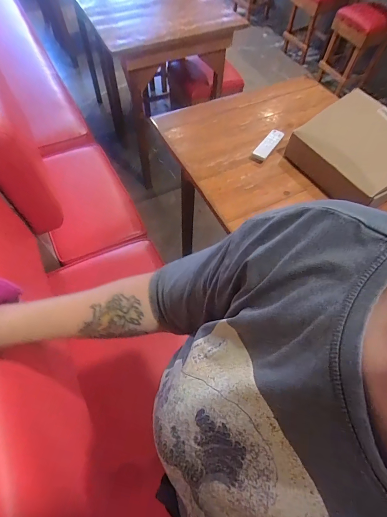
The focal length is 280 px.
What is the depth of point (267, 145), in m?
0.803
